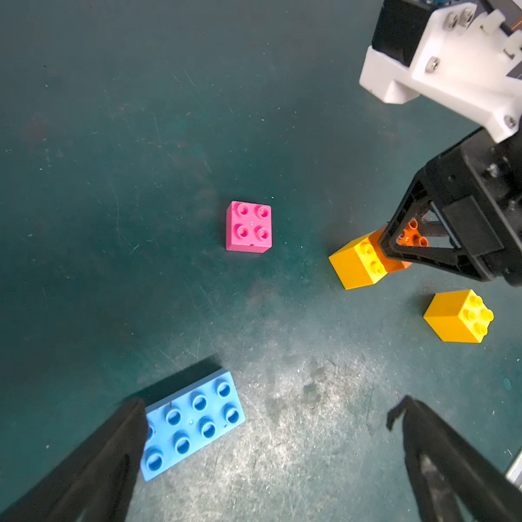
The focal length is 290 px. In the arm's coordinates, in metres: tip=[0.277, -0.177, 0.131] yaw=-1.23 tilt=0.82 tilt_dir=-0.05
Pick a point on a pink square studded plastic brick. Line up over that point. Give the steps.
Pink square studded plastic brick: at (247, 218)
Spot straight below the gripper: (216, 382)
Error right in the picture ≈ 0.018 m
Error up in the picture ≈ 0.105 m
Picture right, in the arm's axes = (cos(yaw), sin(yaw)) = (cos(-1.23), sin(-1.23)) = (0.334, -0.942)
Picture up, in the arm's axes = (-sin(yaw), cos(yaw)) = (0.942, 0.334)
Move = error right × picture right + error up × picture up = 0.018 × (0.334, -0.942) + 0.105 × (0.942, 0.334) = (0.105, 0.018) m
Goal = tip + move = (0.277, -0.177) + (0.105, 0.018) = (0.382, -0.159) m
Length of the move = √(0.105² + 0.018²) = 0.107 m
Lined up before moving (within 0.02 m)? 0.107 ≥ 0.02, so no
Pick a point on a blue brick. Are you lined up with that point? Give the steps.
Blue brick: at (195, 416)
Spot straight below the gripper: (216, 382)
Error right in the picture ≈ -0.011 m
Error up in the picture ≈ -0.017 m
Picture right, in the arm's axes = (cos(yaw), sin(yaw)) = (cos(-1.23), sin(-1.23)) = (0.334, -0.942)
Picture up, in the arm's axes = (-sin(yaw), cos(yaw)) = (0.942, 0.334)
Move = error right × picture right + error up × picture up = -0.011 × (0.334, -0.942) + (-0.017) × (0.942, 0.334) = (-0.020, 0.005) m
Goal = tip + move = (0.277, -0.177) + (-0.020, 0.005) = (0.257, -0.172) m
Length of the move = √((-0.020)² + 0.005²) = 0.021 m
Lined up (within 0.02 m)? 0.021 ≥ 0.02, so no
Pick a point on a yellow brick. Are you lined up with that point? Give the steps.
Yellow brick: at (459, 318)
Spot straight below the gripper: (216, 382)
Error right in the picture ≈ 0.201 m
Error up in the picture ≈ 0.040 m
Picture right, in the arm's axes = (cos(yaw), sin(yaw)) = (cos(-1.23), sin(-1.23)) = (0.334, -0.942)
Picture up, in the arm's axes = (-sin(yaw), cos(yaw)) = (0.942, 0.334)
Move = error right × picture right + error up × picture up = 0.201 × (0.334, -0.942) + 0.040 × (0.942, 0.334) = (0.105, -0.176) m
Goal = tip + move = (0.277, -0.177) + (0.105, -0.176) = (0.382, -0.353) m
Length of the move = √(0.105² + (-0.176)²) = 0.205 m
Lined up (within 0.02 m)? 0.205 ≥ 0.02, so no
